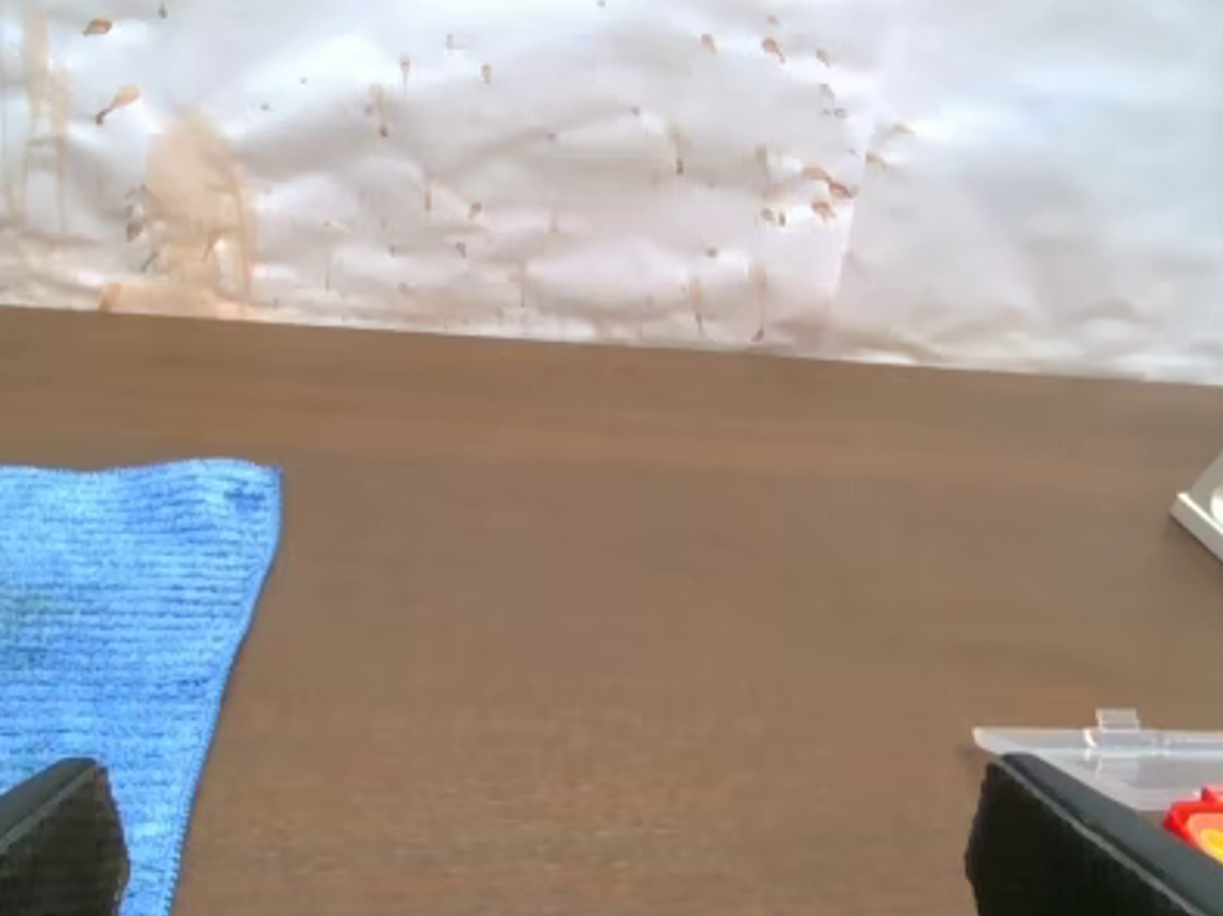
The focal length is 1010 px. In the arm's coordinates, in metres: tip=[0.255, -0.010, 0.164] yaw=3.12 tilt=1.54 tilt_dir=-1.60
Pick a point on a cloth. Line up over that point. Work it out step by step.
Cloth: at (17, 644)
Where the gripper would land: below the picture
Error right in the picture ≈ -0.165 m
Error up in the picture ≈ 0.188 m
Picture right, in the arm's axes = (cos(yaw), sin(yaw)) = (cos(3.12), sin(3.12)) = (-1.000, 0.022)
Picture up, in the arm's axes = (-sin(yaw), cos(yaw)) = (-0.022, -1.000)
Move = error right * picture right + error up * picture up = -0.165 * (-1.000, 0.022) + 0.188 * (-0.022, -1.000) = (0.161, -0.192) m
Target = tip + move = (0.255, -0.010) + (0.161, -0.192) = (0.416, -0.202) m
Length of the move = sqrt(0.161^2 + (-0.192)^2) = 0.251 m
Lined up already (within 0.02 m)? 0.251 >= 0.02, so no
